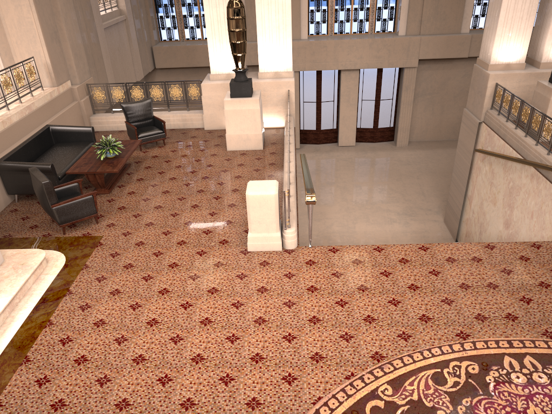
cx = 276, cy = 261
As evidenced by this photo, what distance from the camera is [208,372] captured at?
4386mm

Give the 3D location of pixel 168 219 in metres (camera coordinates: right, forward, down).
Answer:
(-1.57, 6.95, -0.62)

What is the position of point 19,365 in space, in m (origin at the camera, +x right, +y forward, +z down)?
(-2.46, 4.55, 1.00)

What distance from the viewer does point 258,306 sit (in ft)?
16.9

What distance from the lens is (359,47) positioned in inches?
611

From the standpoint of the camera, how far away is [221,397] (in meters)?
4.13

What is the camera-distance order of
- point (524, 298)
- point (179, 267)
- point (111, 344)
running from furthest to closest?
point (179, 267)
point (524, 298)
point (111, 344)

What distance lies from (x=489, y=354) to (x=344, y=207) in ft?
30.8

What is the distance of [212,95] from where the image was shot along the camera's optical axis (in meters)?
9.97

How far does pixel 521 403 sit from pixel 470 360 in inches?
22.1

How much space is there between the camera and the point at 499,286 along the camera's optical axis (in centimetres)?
530

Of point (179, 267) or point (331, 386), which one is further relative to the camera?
point (179, 267)

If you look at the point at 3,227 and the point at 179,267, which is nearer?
the point at 179,267

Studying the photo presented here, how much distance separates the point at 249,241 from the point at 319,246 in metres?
0.91

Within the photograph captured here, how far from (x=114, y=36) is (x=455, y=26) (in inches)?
418

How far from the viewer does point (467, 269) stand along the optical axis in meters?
5.60

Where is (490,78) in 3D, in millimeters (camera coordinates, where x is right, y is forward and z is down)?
(4370, 9660, -3713)

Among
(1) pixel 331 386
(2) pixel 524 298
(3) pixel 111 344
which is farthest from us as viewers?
(2) pixel 524 298

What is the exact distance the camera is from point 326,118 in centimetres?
1732

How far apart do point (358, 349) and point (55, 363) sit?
291cm

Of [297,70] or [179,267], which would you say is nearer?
[179,267]

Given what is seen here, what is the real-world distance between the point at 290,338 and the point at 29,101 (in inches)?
281

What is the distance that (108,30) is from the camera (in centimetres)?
1248
